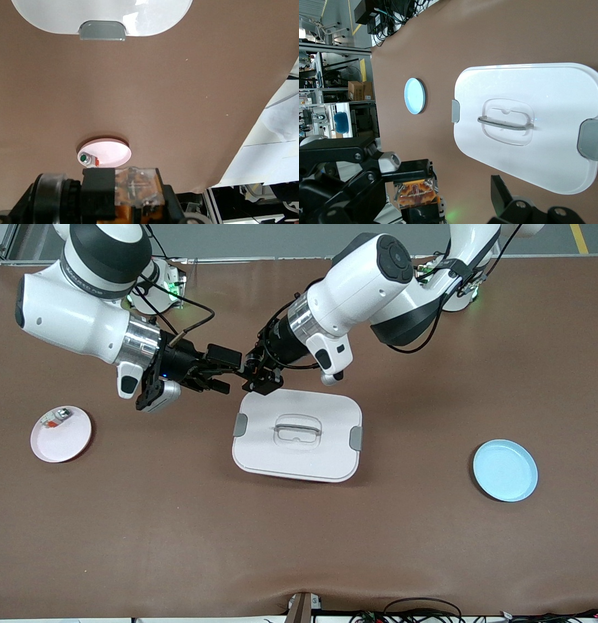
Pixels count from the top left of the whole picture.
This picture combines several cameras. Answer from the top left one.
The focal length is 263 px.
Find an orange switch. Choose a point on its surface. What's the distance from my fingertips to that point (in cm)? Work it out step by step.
Where the fingertips would meet: pixel (101, 203), depth ~ 16.4 cm
Orange switch: pixel (122, 199), depth ~ 12.0 cm
Ahead = object depth - fingertip depth = 12.0 - 16.4 = -4.4 cm
Right of the fingertips ~ 1.3 cm
Down from the fingertips ~ -1.8 cm
Straight-line distance = sqrt(ahead**2 + right**2 + down**2) = sqrt((-4.4)**2 + 1.3**2 + (-1.8)**2) = 4.9 cm
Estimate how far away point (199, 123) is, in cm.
83.6
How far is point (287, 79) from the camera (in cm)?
71.7
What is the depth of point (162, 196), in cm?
13.6
